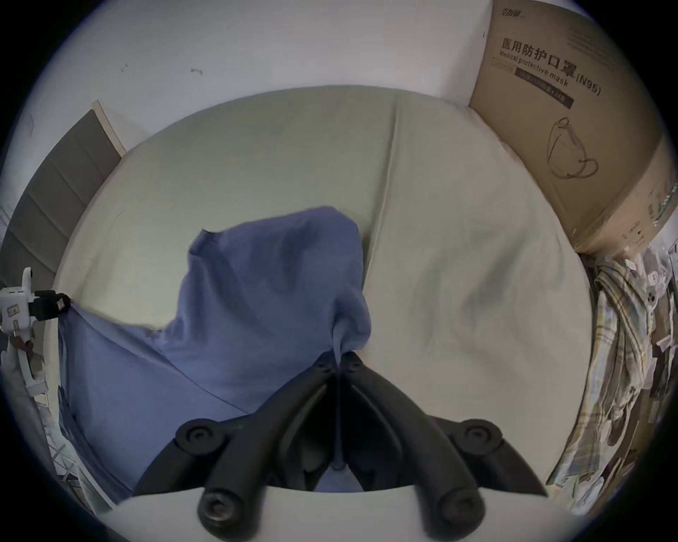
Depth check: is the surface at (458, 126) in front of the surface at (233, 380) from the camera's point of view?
Nope
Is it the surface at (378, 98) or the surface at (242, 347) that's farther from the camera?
The surface at (378, 98)
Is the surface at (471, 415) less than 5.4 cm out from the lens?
Nope
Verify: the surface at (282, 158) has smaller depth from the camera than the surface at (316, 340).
Nope
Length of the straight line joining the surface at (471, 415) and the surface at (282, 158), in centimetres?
35.5 cm
